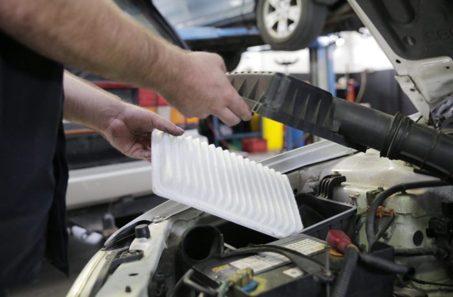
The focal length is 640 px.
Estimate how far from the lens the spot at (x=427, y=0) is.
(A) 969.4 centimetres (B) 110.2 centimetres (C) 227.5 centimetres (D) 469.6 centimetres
(B) 110.2 centimetres
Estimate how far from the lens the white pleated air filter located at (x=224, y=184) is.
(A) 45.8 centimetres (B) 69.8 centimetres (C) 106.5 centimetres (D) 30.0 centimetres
(C) 106.5 centimetres
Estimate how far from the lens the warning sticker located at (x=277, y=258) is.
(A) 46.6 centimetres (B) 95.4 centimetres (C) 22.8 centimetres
(B) 95.4 centimetres
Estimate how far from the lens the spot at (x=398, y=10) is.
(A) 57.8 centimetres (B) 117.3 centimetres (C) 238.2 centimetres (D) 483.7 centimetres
(B) 117.3 centimetres
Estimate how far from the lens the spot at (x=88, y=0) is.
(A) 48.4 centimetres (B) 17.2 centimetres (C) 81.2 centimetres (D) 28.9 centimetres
(C) 81.2 centimetres
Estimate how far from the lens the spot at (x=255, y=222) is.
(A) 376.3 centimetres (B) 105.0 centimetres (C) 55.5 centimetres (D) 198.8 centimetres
(B) 105.0 centimetres
